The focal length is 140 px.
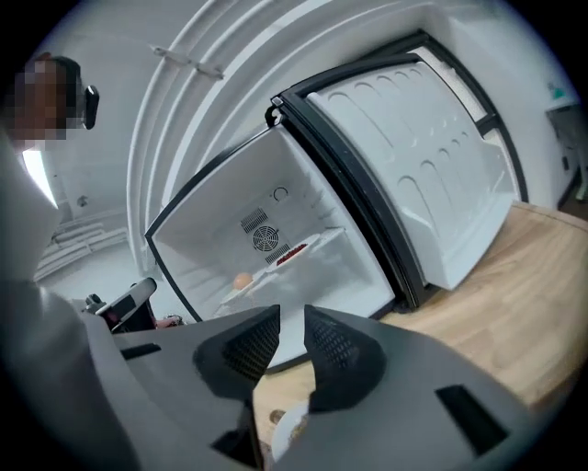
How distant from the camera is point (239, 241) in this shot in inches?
17.72

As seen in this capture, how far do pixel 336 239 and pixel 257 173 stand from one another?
24.3cm

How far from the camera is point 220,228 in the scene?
448 millimetres

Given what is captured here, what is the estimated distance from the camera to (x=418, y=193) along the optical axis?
6.61 inches

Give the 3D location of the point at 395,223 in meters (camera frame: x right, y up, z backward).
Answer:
(0.147, 0.021, -0.173)

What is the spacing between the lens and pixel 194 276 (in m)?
0.300

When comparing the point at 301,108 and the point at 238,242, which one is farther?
the point at 238,242

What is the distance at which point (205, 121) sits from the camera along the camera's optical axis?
702 mm

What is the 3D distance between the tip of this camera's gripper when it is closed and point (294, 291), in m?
0.370

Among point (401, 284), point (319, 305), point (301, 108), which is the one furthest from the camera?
point (319, 305)

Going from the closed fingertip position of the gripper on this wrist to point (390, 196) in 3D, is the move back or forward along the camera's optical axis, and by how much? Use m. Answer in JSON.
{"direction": "forward", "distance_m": 0.061}

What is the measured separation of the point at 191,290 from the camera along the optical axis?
270 millimetres

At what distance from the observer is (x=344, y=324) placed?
71mm

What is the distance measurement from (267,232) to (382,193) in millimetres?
344

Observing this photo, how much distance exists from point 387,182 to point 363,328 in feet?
0.619

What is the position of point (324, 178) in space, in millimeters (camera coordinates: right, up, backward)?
(54, 102, -226)

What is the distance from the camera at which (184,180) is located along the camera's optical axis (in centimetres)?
104.0

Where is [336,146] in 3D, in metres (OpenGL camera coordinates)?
(0.060, 0.127, -0.168)

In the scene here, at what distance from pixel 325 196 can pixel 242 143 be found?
0.620 feet

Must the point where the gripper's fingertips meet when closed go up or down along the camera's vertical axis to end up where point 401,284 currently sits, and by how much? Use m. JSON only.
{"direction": "down", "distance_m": 0.031}

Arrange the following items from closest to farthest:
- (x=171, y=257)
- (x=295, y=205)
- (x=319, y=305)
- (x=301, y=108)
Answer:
1. (x=301, y=108)
2. (x=171, y=257)
3. (x=319, y=305)
4. (x=295, y=205)

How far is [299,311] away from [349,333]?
1.341 feet

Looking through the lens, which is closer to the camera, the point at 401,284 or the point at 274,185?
the point at 401,284

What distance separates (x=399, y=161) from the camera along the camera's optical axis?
0.539 feet

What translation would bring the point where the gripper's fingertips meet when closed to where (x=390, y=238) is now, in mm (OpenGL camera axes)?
(148, 52, -71)

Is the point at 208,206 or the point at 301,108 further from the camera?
the point at 208,206

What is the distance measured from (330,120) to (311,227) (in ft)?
1.013
